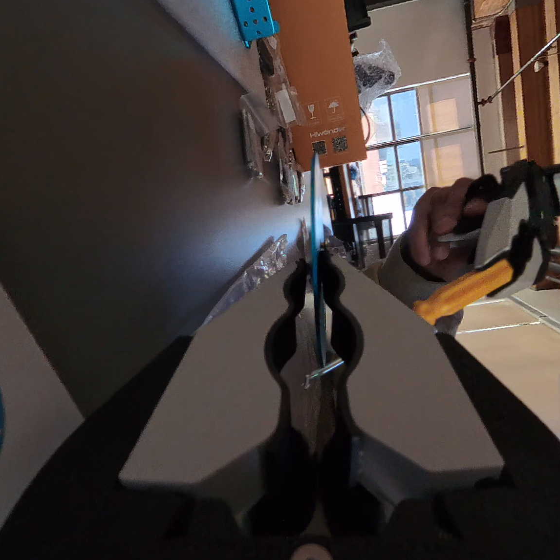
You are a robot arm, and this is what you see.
Input: What's the depth to the surface at <213, 301>?
Output: 18 cm
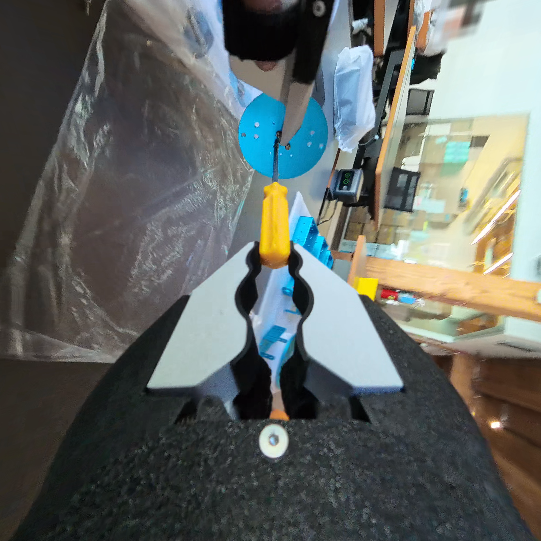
Input: What's the depth to the surface at <540, 330>?
Output: 296 cm
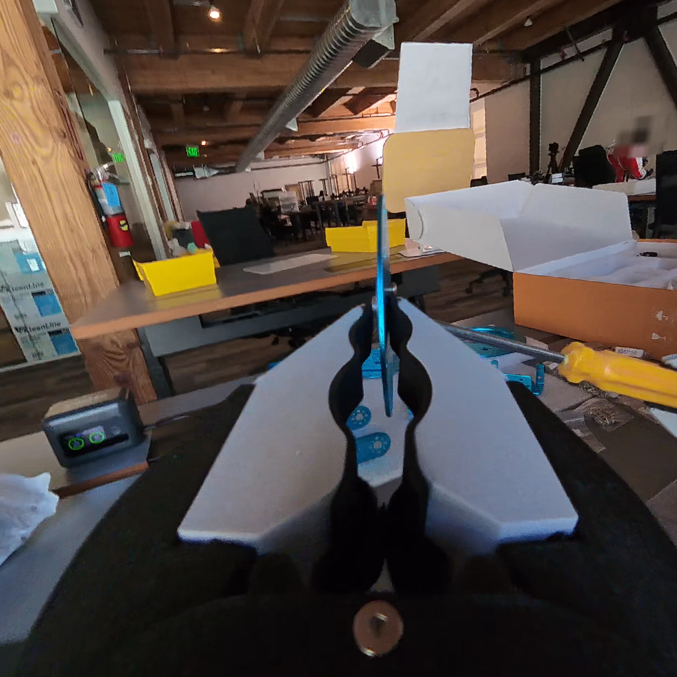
Input: What's the depth to the surface at <267, 288>?
Output: 120 cm
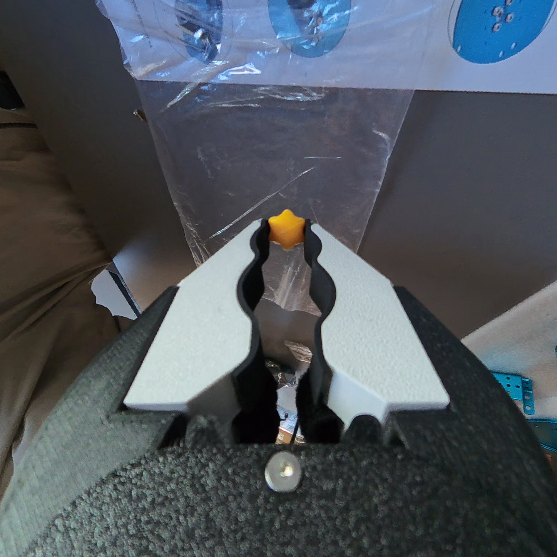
Input: What's the depth to the surface at <387, 348>?
Output: 8 cm
